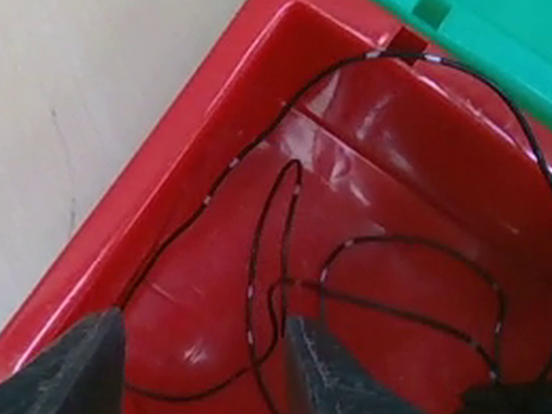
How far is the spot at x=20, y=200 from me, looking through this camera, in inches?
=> 10.0in
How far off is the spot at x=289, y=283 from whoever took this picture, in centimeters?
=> 24.8cm
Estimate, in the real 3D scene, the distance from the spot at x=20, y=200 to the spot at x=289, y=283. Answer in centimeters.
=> 8.7cm
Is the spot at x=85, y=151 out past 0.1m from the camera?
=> yes
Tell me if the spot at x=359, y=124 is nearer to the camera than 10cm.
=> no
